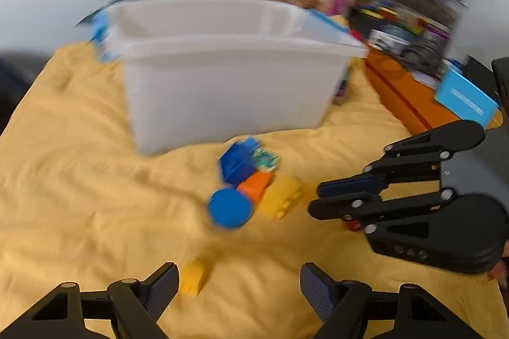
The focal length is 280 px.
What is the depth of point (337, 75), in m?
0.27
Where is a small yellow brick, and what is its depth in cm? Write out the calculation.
Location: (193, 272)
Edge pixels: (188, 293), (196, 259)
Span in the image = √((196 - 188)² + (293 - 259)²) = 35 px
Physical span ≈ 2.5 cm
Depth = focal length × physical span / span in the image = 280 × 2.5 / 35 = 20.0 cm
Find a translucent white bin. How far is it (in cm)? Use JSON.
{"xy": [213, 68], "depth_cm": 20.6}
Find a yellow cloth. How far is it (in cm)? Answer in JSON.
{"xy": [65, 203], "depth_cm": 21.4}
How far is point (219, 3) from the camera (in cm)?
28.6
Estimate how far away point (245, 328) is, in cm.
18.1
